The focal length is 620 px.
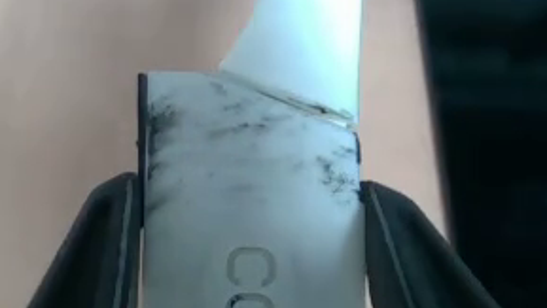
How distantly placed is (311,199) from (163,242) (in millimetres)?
31

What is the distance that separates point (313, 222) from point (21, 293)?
18.2 centimetres

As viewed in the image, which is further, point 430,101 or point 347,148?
point 430,101

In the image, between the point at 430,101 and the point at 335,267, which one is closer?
the point at 335,267

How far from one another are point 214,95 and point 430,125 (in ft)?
0.702

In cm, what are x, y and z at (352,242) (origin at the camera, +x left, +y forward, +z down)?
(-1.6, 12.9, 1.9)

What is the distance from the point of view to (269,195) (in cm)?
12.5

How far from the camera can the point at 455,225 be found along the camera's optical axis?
298 mm

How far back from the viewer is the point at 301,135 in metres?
0.131

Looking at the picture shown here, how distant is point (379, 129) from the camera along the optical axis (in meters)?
0.320

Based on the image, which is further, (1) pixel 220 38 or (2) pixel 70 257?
(1) pixel 220 38

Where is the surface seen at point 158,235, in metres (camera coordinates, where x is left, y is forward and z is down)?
(0.024, 0.123, 0.016)

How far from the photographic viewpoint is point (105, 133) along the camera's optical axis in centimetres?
30.6

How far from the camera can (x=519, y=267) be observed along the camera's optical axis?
0.953ft

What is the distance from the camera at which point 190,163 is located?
127mm

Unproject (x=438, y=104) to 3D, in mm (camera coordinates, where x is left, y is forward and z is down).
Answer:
(-82, 326, -24)

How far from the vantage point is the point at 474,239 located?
0.295 metres

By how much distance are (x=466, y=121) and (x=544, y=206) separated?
5.5 cm

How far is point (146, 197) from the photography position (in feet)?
0.417

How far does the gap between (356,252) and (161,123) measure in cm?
4.9

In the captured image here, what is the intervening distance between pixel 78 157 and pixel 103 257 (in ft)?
0.656
